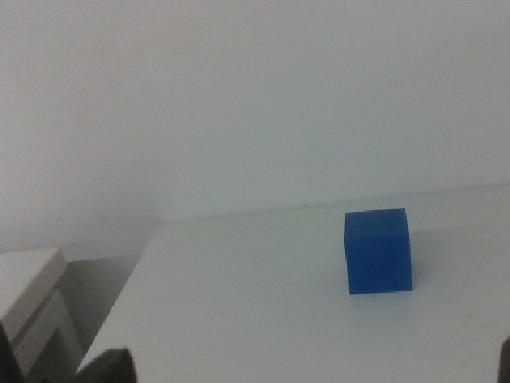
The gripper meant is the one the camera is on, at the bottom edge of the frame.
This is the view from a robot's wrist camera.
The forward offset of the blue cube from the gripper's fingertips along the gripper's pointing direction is 31.8 centimeters.
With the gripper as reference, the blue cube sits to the right.
